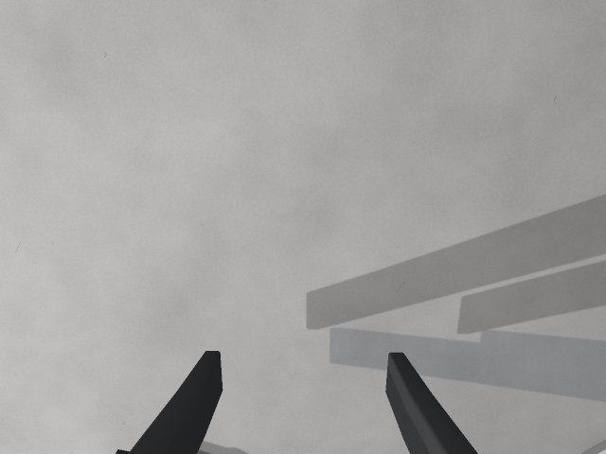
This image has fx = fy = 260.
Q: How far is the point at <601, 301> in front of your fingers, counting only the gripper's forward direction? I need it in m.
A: 0.021 meters
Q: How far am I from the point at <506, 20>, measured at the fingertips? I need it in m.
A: 0.150 meters
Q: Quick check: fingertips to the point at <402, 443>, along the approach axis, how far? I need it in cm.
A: 2.3 centimeters
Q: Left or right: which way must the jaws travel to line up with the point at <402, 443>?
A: right
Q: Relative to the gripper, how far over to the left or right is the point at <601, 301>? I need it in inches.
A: right 5.2 inches
